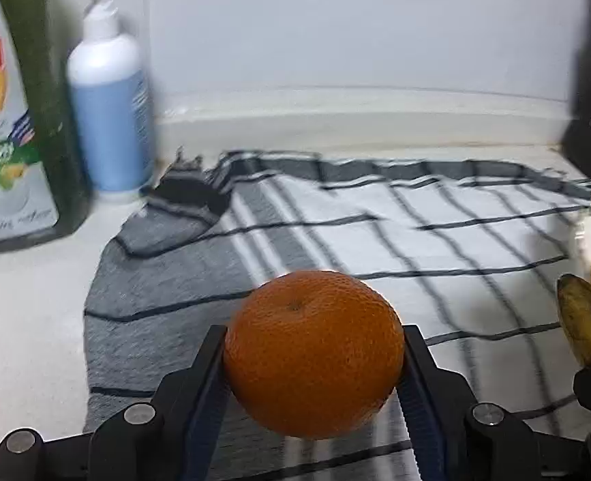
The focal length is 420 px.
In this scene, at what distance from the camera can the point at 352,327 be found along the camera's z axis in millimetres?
96

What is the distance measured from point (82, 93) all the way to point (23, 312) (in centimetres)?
15.7

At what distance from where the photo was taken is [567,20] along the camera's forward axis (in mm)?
374

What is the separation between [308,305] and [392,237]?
234 mm

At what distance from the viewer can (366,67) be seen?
37.8 cm

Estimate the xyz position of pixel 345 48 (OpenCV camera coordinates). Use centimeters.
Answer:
(4.6, -17.8, 36.0)

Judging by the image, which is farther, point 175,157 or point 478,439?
point 175,157

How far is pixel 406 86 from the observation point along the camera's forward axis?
40.3cm

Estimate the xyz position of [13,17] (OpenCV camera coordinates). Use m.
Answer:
(-0.167, -0.128, 0.179)

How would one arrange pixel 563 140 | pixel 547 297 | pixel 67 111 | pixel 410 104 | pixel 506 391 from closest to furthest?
pixel 506 391
pixel 67 111
pixel 547 297
pixel 410 104
pixel 563 140

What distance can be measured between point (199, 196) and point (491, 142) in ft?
1.15

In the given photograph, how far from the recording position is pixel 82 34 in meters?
0.26

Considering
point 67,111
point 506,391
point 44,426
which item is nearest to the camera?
point 44,426

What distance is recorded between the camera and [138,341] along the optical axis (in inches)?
9.18

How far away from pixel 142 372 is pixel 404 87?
14.07 inches

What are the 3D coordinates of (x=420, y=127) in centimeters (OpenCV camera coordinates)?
(13.1, -11.9, 41.8)

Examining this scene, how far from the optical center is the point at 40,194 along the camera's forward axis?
25.9 centimetres

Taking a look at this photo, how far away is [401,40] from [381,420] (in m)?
0.34

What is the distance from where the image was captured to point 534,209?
369 millimetres

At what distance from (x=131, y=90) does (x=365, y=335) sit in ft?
0.84

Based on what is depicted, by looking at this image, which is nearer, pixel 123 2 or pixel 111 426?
pixel 111 426

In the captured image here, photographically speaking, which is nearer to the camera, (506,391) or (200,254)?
(506,391)

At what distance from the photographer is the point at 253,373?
0.303 ft
